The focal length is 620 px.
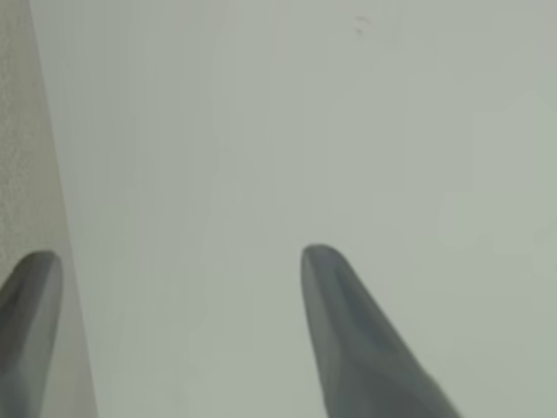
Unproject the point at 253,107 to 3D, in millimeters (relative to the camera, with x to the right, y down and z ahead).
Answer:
(-27, -101, 612)

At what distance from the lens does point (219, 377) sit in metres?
0.828

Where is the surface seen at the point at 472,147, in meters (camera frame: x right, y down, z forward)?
(0.195, -0.063, 0.654)

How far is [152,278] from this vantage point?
72.5cm

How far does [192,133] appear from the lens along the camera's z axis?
0.623 m

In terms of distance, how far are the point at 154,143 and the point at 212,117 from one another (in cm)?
6.7

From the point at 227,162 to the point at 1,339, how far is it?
56.6cm

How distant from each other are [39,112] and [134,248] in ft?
1.208

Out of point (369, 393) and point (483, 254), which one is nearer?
point (369, 393)

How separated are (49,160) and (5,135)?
0.216 feet

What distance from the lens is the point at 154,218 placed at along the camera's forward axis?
2.224 ft

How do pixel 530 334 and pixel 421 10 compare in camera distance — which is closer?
pixel 421 10

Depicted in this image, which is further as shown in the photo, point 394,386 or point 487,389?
point 487,389

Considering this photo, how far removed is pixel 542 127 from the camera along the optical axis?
2.120ft

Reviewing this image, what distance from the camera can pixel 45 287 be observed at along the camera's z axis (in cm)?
9.5

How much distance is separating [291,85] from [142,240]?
0.246 metres

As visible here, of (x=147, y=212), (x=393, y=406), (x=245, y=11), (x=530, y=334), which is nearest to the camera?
(x=393, y=406)

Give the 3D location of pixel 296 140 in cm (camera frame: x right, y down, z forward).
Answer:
(1.5, -6.9, 63.6)

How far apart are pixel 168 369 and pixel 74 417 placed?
1.272ft

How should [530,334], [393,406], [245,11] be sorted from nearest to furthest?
[393,406] < [245,11] < [530,334]

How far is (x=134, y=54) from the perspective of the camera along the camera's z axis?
57.5 cm

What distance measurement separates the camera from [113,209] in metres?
0.667

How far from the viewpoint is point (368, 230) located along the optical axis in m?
0.705
